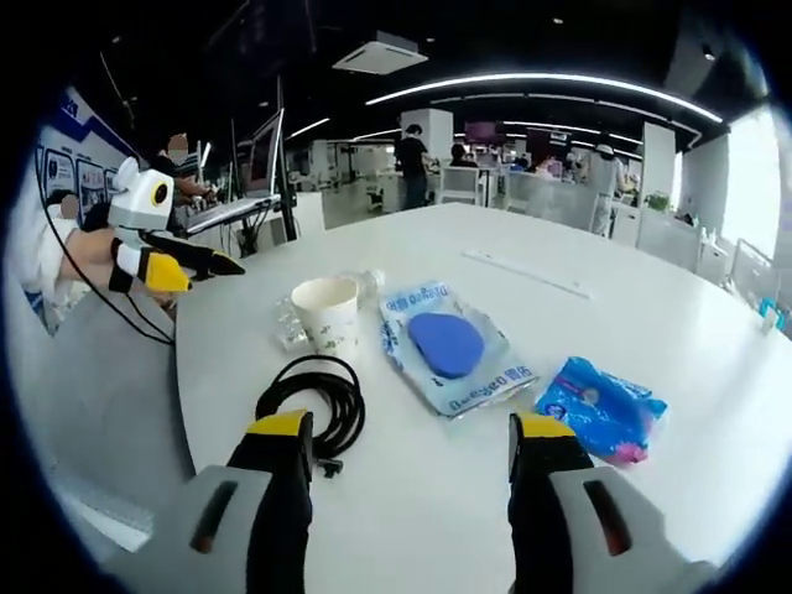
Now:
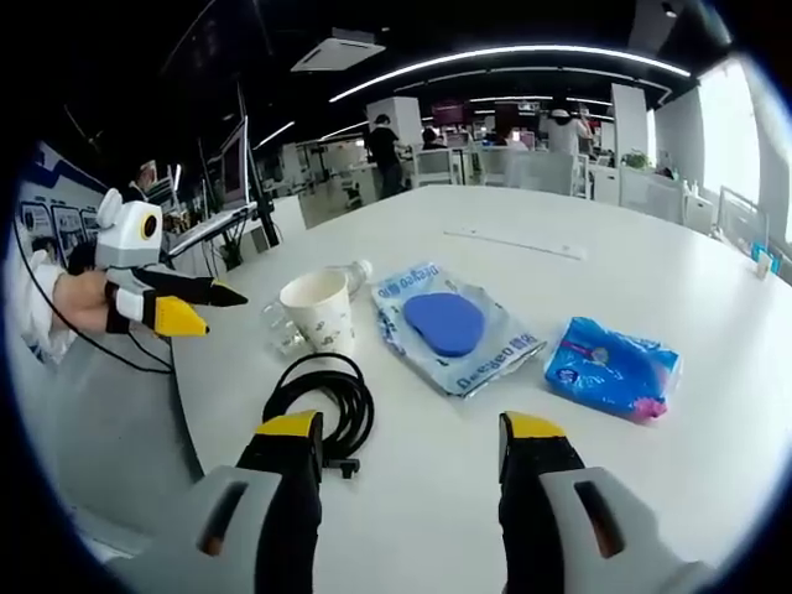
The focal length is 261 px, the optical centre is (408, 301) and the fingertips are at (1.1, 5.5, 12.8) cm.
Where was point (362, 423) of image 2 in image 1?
[352, 427]
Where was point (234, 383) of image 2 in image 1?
[233, 368]
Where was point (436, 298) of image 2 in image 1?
[441, 319]
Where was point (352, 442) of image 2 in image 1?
[339, 444]
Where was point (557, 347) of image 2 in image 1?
[550, 382]
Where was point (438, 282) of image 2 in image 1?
[447, 303]
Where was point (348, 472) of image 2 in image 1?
[331, 472]
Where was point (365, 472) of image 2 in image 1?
[350, 474]
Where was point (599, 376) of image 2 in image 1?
[586, 416]
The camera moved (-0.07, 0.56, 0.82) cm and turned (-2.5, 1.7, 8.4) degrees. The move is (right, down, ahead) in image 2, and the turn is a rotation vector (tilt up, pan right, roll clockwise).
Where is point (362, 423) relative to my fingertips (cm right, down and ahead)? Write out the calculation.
Same point in image 1: (352, 427)
Lens distortion: small
Without the rotation = (352, 427) rotated by (2.5, -1.7, -8.4) degrees = (363, 421)
Shift in y = 421 − 423 = -2 px, too small to triangulate
Depth ≈ 19.6 cm
Right of the camera ≈ -3.7 cm
Down from the camera ≈ 10.0 cm
Offset = (right, down, depth) − fingertips = (-3.7, 10.0, 19.6) − (1.1, 5.5, 12.8) = (-4.8, 4.5, 6.8) cm
Between the fingers? no
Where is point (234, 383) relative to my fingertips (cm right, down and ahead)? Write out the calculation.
Same point in image 1: (233, 368)
Lens distortion: too large to triangulate
Depth ≈ 25.0 cm
Right of the camera ≈ -20.8 cm
Down from the camera ≈ 9.8 cm
Offset = (right, down, depth) − fingertips = (-20.8, 9.8, 25.0) − (1.1, 5.5, 12.8) = (-21.9, 4.3, 12.2) cm
Between the fingers? no
